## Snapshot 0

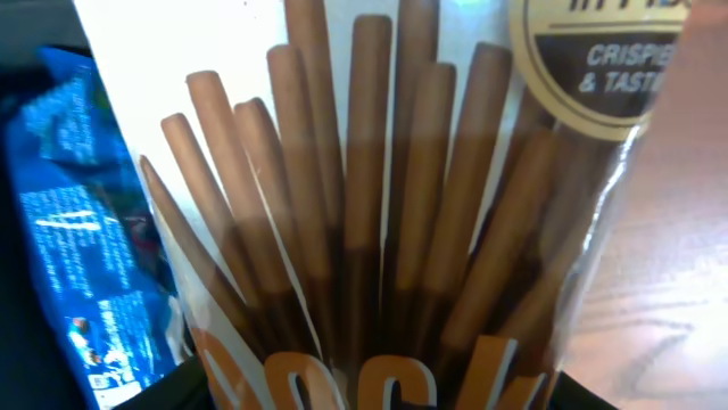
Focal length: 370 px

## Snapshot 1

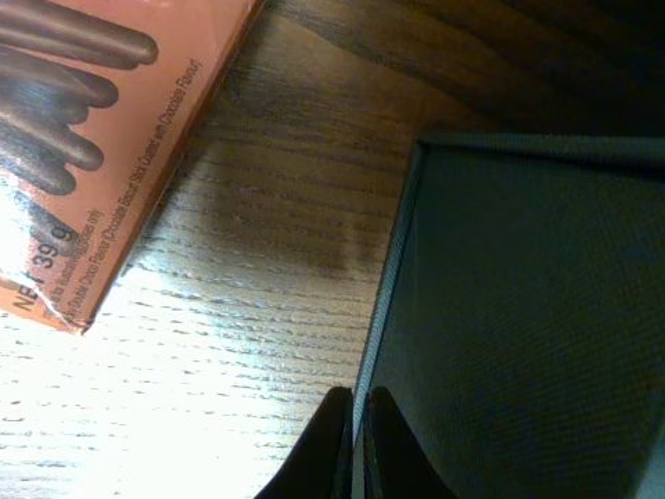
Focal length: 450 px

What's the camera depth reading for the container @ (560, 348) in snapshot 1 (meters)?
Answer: Approx. 0.07 meters.
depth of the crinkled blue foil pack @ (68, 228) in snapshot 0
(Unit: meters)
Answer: Approx. 0.13 meters.
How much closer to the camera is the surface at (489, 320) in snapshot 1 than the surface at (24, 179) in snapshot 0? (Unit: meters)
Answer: 0.05 meters.
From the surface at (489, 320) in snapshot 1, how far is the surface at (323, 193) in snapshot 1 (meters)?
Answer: Approx. 0.05 meters.
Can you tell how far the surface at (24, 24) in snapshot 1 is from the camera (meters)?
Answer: Approx. 0.07 meters.
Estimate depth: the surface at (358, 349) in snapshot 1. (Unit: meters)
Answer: Approx. 0.13 meters.
